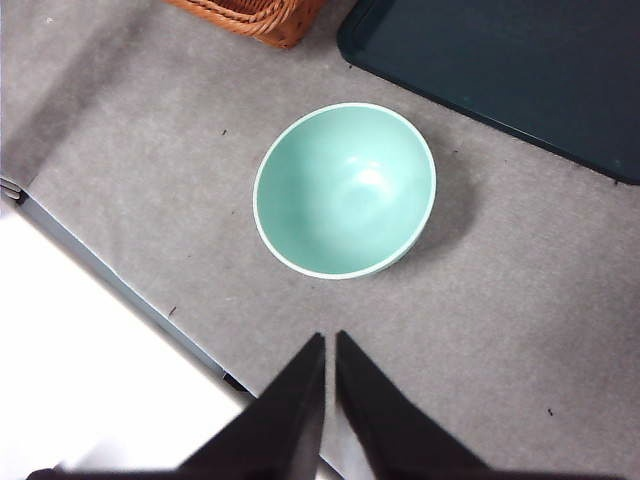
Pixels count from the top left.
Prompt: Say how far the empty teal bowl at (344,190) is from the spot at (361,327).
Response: Looks like 99 mm.

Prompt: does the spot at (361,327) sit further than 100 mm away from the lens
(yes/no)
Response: Yes.

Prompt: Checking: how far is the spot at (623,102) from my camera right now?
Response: Somewhere near 301 mm.

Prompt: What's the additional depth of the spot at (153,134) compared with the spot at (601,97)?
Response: It's 114 mm farther away.

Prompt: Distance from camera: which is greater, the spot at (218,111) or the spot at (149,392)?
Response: The spot at (218,111) is the more distant one.

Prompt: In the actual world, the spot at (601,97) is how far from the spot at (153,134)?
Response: I'd say 365 mm.

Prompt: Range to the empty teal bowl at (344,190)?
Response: Its depth is about 329 mm.

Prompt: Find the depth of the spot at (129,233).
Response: 395 mm, roughly.

